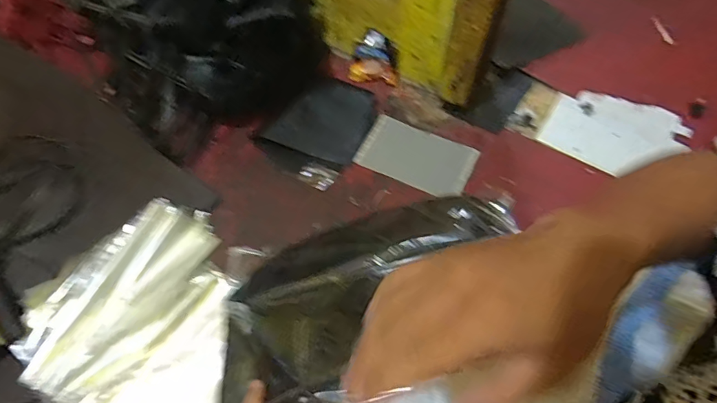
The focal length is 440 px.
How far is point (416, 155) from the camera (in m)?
0.844
